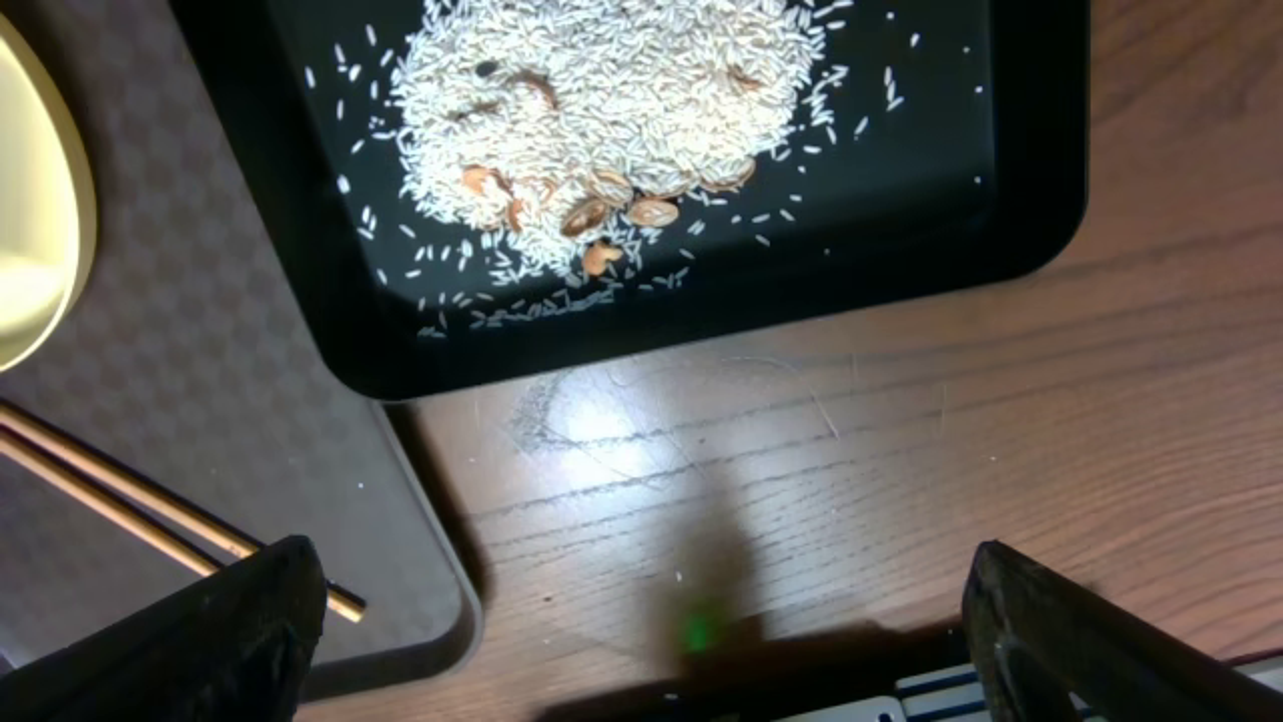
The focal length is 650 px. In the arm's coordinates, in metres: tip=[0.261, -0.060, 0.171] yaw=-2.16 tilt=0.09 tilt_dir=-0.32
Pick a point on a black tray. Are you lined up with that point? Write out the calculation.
Black tray: pixel (943, 207)
Going straight down, the gripper lands at: (649, 294)
Error right in the picture ≈ 0.113 m
Error up in the picture ≈ 0.036 m
Picture right, in the arm's axes = (cos(yaw), sin(yaw)) = (cos(-2.16), sin(-2.16)) = (-0.556, -0.831)
Picture up, in the arm's axes = (-sin(yaw), cos(yaw)) = (0.831, -0.556)
Move = error right · picture right + error up · picture up = 0.113 · (-0.556, -0.831) + 0.036 · (0.831, -0.556) = (-0.033, -0.114) m
New position = tip + move = (0.261, -0.060) + (-0.033, -0.114) = (0.228, -0.174) m
Length of the move = √((-0.033)² + (-0.114)²) = 0.119 m
Lined up (within 0.02 m)? 0.119 ≥ 0.02, so no
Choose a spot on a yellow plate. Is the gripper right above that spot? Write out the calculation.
Yellow plate: pixel (47, 181)
Going straight down, the gripper lands at: (649, 294)
Error right in the picture ≈ -0.236 m
Error up in the picture ≈ 0.044 m
Picture right, in the arm's axes = (cos(yaw), sin(yaw)) = (cos(-2.16), sin(-2.16)) = (-0.556, -0.831)
Picture up, in the arm's axes = (-sin(yaw), cos(yaw)) = (0.831, -0.556)
Move = error right · picture right + error up · picture up = -0.236 · (-0.556, -0.831) + 0.044 · (0.831, -0.556) = (0.168, 0.172) m
New position = tip + move = (0.261, -0.060) + (0.168, 0.172) = (0.429, 0.112) m
Length of the move = √(0.168² + 0.172²) = 0.240 m
Lined up (within 0.02 m)? 0.240 ≥ 0.02, so no
